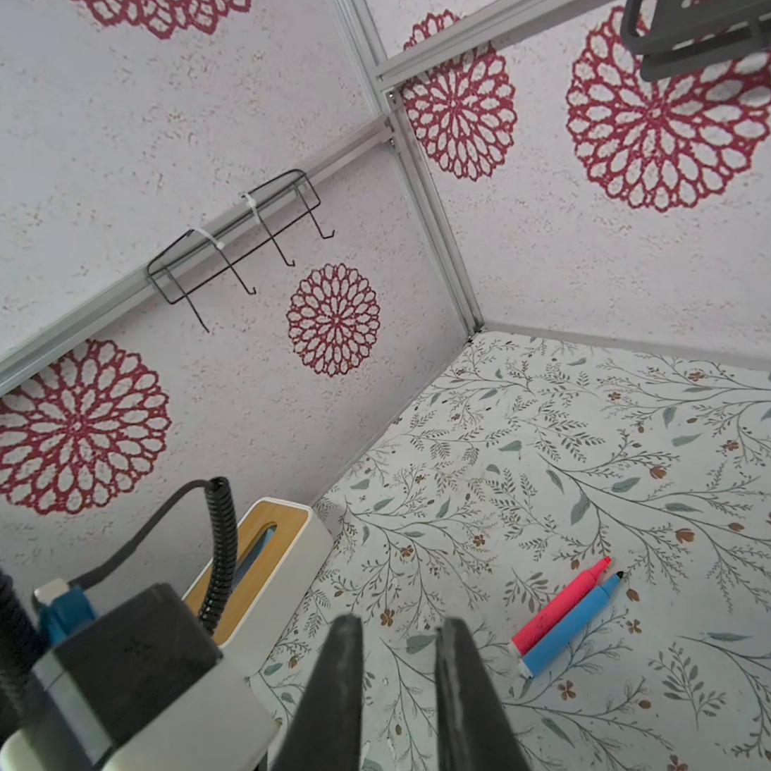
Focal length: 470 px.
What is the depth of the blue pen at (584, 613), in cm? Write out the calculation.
Real size ≈ 12.1 cm
Edge pixels: (522, 673), (623, 576)
Apparent size = √((623 - 522)² + (673 - 576)²) = 140 px
Distance from the camera = focal length · real size / apparent size = 470 · 12.1 / 140 = 40.6 cm
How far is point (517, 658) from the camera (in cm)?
42.2
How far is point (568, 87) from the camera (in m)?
0.548
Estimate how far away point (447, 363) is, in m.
0.921
